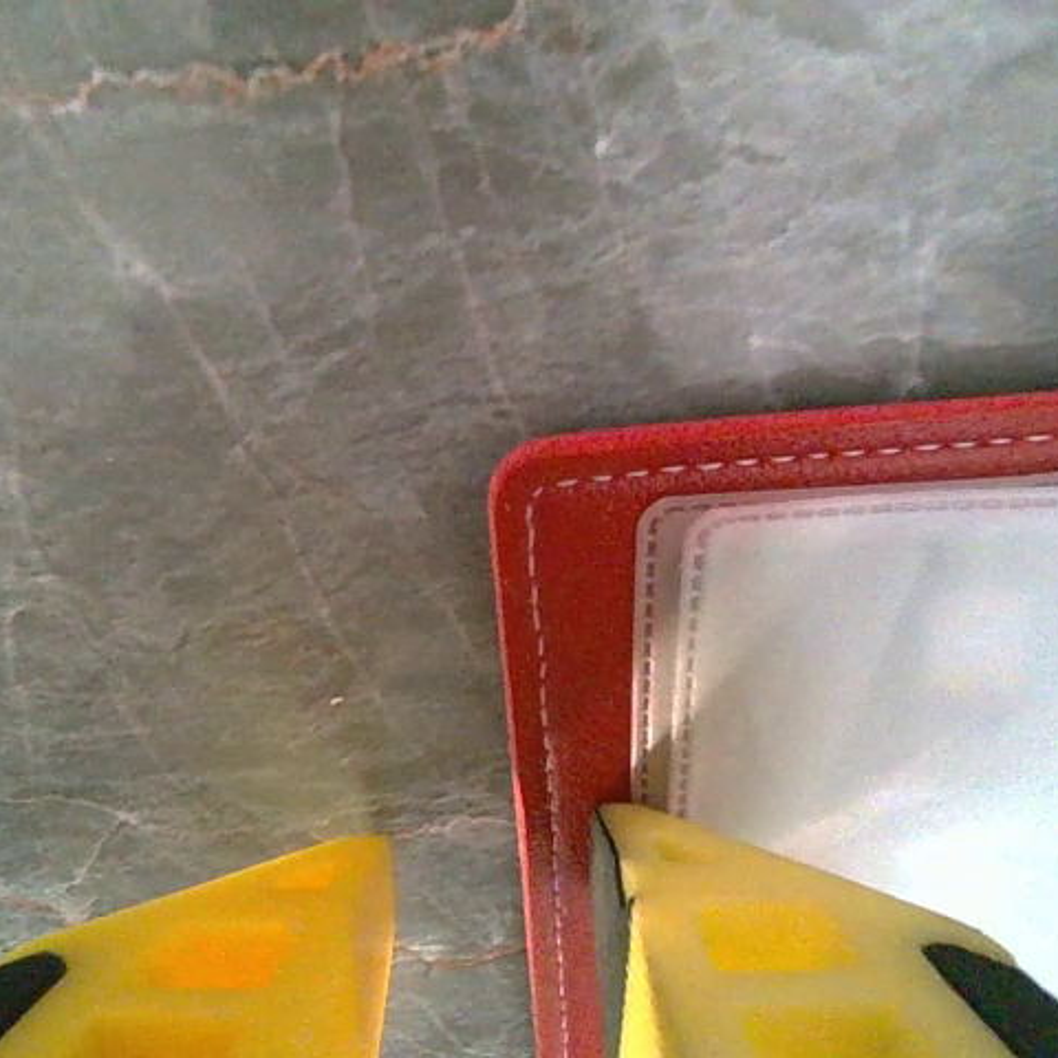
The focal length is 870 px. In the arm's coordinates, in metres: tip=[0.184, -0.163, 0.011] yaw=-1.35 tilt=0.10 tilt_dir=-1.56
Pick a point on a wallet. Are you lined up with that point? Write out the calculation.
Wallet: pixel (878, 644)
Where the gripper would land: (486, 828)
Error right in the picture ≈ 0.038 m
Error up in the picture ≈ 0.026 m
Picture right, in the arm's axes = (cos(yaw), sin(yaw)) = (cos(-1.35), sin(-1.35)) = (0.219, -0.976)
Picture up, in the arm's axes = (-sin(yaw), cos(yaw)) = (0.976, 0.219)
Move = error right × picture right + error up × picture up = 0.038 × (0.219, -0.976) + 0.026 × (0.976, 0.219) = (0.034, -0.031) m
Goal = tip + move = (0.184, -0.163) + (0.034, -0.031) = (0.218, -0.194) m
Length of the move = √(0.034² + (-0.031)²) = 0.046 m
Lined up (within 0.02 m)? 0.046 ≥ 0.02, so no
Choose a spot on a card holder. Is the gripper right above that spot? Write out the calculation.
Card holder: pixel (613, 523)
Where the gripper would land: (486, 828)
Error right in the picture ≈ 0.012 m
Error up in the picture ≈ 0.039 m
Picture right, in the arm's axes = (cos(yaw), sin(yaw)) = (cos(-1.35), sin(-1.35)) = (0.219, -0.976)
Picture up, in the arm's axes = (-sin(yaw), cos(yaw)) = (0.976, 0.219)
Move = error right × picture right + error up × picture up = 0.012 × (0.219, -0.976) + 0.039 × (0.976, 0.219) = (0.041, -0.003) m
Goal = tip + move = (0.184, -0.163) + (0.041, -0.003) = (0.225, -0.166) m
Length of the move = √(0.041² + (-0.003)²) = 0.041 m
Lined up (within 0.02 m)? 0.041 ≥ 0.02, so no
